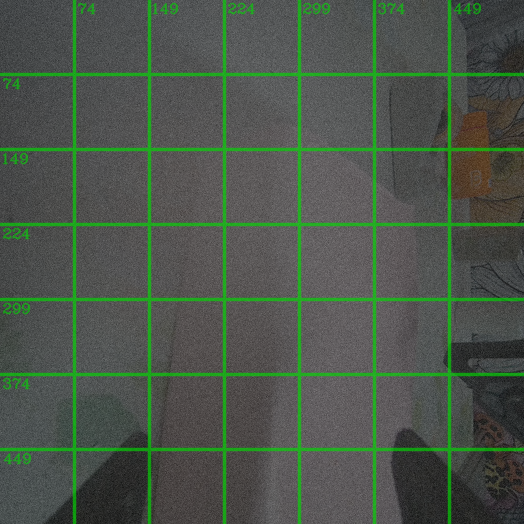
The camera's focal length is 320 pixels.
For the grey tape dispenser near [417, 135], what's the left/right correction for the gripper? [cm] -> 15.8cm right
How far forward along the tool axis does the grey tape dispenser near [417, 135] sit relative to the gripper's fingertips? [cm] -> 30.2cm
